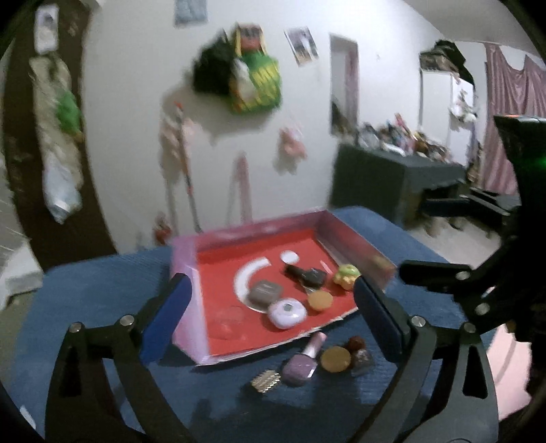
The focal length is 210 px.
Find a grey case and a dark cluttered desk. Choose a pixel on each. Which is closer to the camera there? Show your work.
Grey case: at (264, 292), depth ~ 31.0 cm
Dark cluttered desk: at (392, 174), depth ~ 110.8 cm
Compare the depths: 31.0 < 110.8
Closer to the camera: grey case
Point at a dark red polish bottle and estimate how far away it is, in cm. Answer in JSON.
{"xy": [358, 351], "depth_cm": 20.5}
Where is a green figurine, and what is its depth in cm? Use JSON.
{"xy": [346, 275], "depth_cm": 31.5}
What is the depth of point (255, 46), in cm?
94.9
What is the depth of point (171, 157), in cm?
118.7
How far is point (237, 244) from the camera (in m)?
0.406
